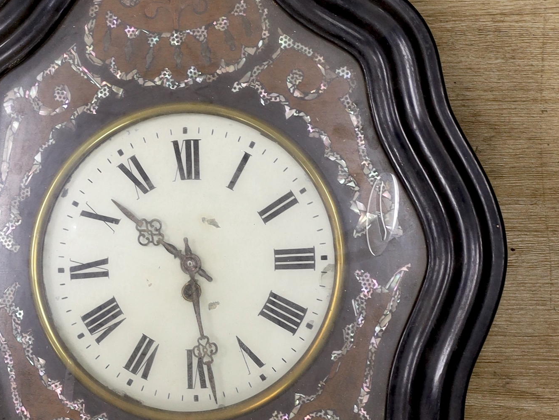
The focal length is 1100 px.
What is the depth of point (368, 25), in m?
0.783
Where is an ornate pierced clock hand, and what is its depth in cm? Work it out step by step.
Position in the image: (203, 339)
Opposite edges: (185, 237), (217, 404)
Apparent size = sqrt((217 - 185)^2 + (404 - 237)^2) = 170 px
Physical size: about 12.3 cm
Depth = focal length * physical size / apparent size = 1100 * 12.3 / 170 = 79.6 cm
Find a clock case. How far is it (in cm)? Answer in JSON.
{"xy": [421, 344], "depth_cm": 77.7}
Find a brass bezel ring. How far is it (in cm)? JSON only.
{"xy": [40, 254], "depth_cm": 81.1}
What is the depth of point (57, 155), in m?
0.809
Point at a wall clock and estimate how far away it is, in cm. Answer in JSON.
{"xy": [190, 263], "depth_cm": 79.7}
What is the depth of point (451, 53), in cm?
84.5
